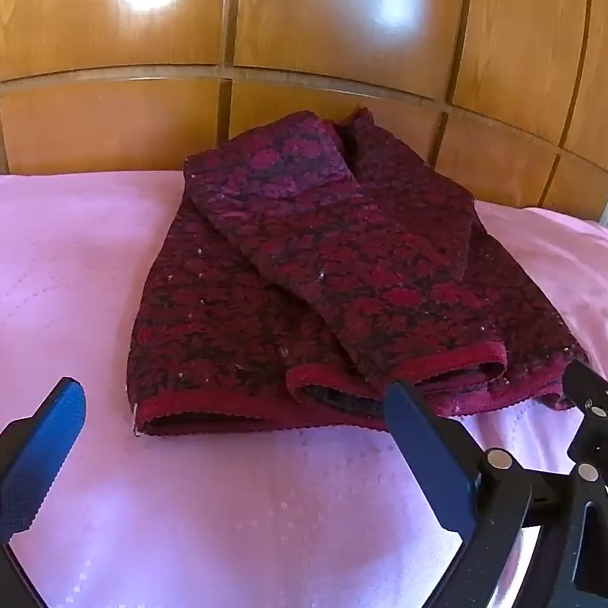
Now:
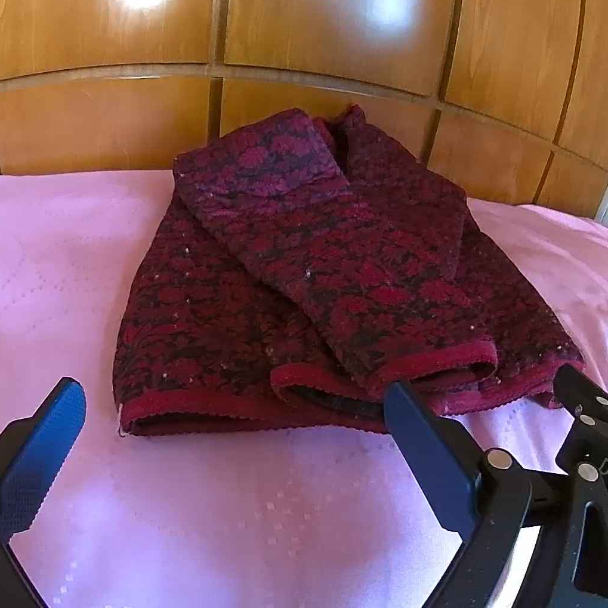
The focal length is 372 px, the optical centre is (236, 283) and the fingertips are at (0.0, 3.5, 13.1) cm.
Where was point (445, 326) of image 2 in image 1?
[456, 327]
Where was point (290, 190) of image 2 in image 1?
[301, 192]
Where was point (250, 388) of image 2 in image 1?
[264, 389]
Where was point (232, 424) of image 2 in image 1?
[246, 424]
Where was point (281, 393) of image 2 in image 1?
[295, 393]
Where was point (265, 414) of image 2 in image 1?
[279, 414]
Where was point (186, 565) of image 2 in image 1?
[197, 563]
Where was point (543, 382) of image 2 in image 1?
[550, 383]
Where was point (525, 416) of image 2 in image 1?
[532, 416]
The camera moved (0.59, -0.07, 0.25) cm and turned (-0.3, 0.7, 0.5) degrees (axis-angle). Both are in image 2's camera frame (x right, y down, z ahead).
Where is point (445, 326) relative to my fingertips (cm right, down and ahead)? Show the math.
In image 1: (456, 327)
Lens distortion: too large to triangulate
Depth: about 18.0 cm
Right of the camera: about 11.5 cm
Down from the camera: about 2.4 cm
Offset = (right, down, depth) - fingertips = (11.5, 2.4, 18.0) - (0.0, 3.5, 13.1) = (11.5, -1.1, 4.9) cm
Is that point where the fingertips would close? no
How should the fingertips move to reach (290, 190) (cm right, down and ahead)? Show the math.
In image 1: (301, 192)
Lens distortion: small
Corrected for the turn = (301, 192) rotated by (0.3, -0.7, -0.5) degrees = (296, 190)
Disparity in x = 296 - 290 = 6 px, too small to triangulate
Depth: about 35.7 cm
Right of the camera: about 5.4 cm
Down from the camera: about -9.2 cm
Offset = (right, down, depth) - fingertips = (5.4, -9.2, 35.7) - (0.0, 3.5, 13.1) = (5.4, -12.7, 22.6) cm
Is that point where the fingertips would close? no
